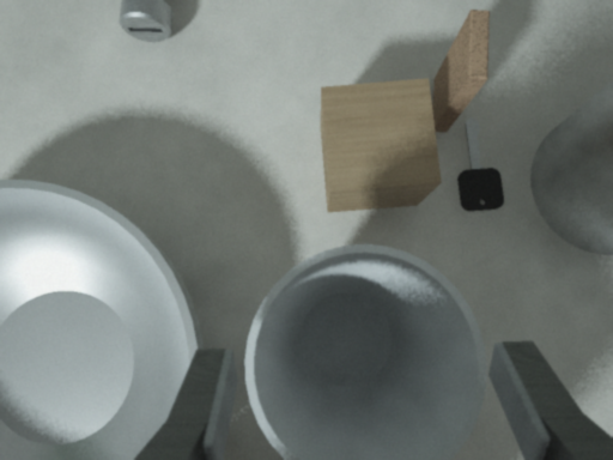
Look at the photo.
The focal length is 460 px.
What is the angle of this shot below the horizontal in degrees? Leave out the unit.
81
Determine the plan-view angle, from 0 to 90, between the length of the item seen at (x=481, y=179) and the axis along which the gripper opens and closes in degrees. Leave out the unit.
88
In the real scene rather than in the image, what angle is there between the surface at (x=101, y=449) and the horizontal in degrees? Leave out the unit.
26
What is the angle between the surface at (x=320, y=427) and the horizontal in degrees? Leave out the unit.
83
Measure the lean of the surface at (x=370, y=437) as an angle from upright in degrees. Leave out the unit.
7
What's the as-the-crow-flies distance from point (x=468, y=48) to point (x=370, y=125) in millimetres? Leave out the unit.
58
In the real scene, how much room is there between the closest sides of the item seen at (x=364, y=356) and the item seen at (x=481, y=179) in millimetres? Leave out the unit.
75
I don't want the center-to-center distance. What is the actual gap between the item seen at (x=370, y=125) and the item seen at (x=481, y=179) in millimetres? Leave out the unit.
26
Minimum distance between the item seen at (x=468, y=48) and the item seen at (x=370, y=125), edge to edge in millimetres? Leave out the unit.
14
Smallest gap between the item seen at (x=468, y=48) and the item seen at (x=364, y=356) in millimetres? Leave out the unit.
99
